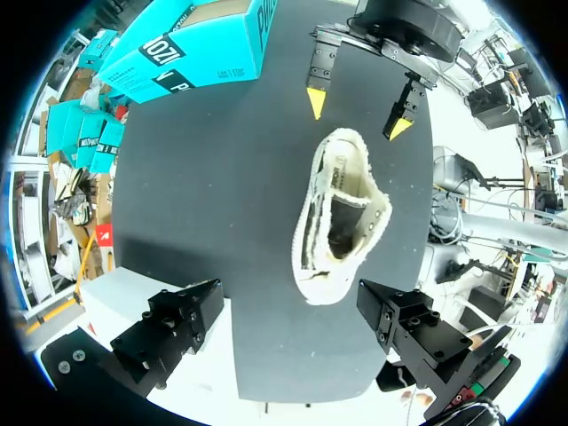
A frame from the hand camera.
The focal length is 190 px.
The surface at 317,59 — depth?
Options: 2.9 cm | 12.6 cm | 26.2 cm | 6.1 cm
12.6 cm
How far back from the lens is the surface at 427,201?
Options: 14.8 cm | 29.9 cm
29.9 cm
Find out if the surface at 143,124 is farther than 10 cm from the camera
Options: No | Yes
Yes
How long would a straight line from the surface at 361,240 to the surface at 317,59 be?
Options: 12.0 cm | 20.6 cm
20.6 cm
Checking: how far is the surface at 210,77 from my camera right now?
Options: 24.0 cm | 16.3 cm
24.0 cm
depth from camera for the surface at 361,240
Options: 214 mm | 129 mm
214 mm
